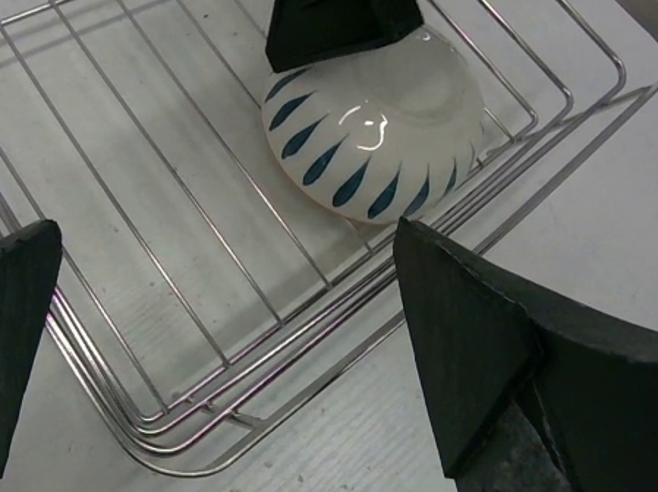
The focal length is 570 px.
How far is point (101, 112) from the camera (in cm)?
29.9
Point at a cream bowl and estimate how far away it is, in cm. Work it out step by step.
Position in the image: (370, 155)
Edges: (282, 166), (483, 102)
Apparent size = √((483 − 282)² + (166 − 102)²) = 211 px
Physical size ≈ 10.0 cm
Distance = focal length × physical size ÷ apparent size = 570 × 10.0 ÷ 211 = 27.0 cm
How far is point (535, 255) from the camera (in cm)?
32.8
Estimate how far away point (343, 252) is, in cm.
29.8
